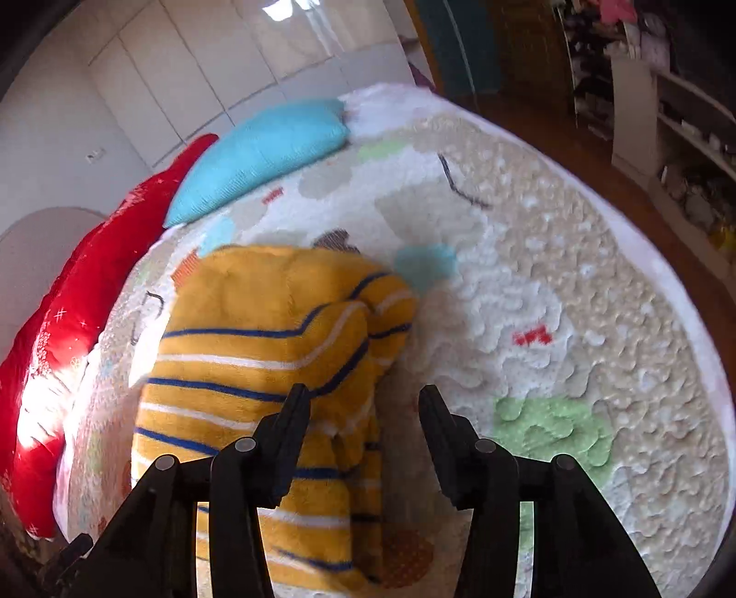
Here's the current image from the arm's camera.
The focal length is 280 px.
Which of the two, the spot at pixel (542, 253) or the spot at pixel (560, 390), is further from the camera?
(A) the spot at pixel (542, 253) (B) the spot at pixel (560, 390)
(A) the spot at pixel (542, 253)
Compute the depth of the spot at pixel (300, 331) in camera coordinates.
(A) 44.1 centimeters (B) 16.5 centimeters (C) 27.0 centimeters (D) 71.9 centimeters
(B) 16.5 centimeters
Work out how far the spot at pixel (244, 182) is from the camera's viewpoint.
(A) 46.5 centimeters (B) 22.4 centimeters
(A) 46.5 centimeters
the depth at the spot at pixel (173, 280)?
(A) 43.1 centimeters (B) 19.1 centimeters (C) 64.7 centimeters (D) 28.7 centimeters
(A) 43.1 centimeters
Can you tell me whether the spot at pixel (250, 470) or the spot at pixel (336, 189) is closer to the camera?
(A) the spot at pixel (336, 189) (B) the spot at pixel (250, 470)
(B) the spot at pixel (250, 470)
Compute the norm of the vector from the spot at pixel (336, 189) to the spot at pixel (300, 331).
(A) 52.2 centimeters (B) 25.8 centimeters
(B) 25.8 centimeters
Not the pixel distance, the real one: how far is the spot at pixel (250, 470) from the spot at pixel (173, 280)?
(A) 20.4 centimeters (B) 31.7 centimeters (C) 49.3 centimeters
(C) 49.3 centimeters
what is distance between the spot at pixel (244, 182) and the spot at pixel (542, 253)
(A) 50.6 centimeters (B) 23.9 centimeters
(A) 50.6 centimeters
